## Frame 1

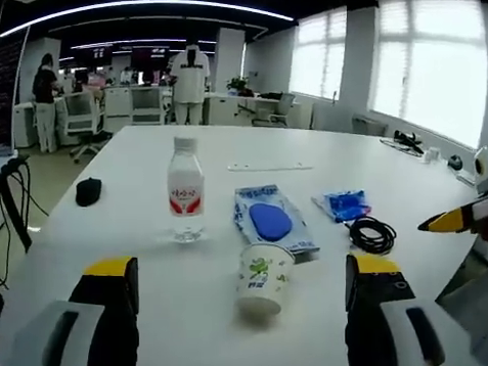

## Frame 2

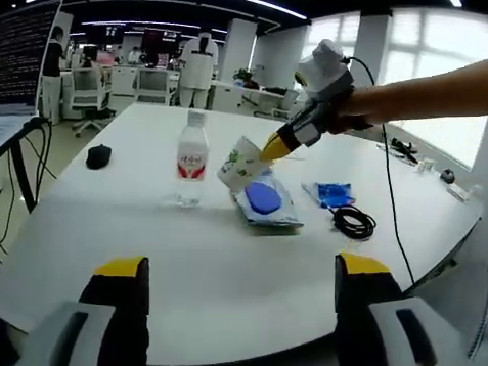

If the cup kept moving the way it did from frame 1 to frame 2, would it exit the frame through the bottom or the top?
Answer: The top
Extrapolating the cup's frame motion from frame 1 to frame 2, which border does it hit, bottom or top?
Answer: Top
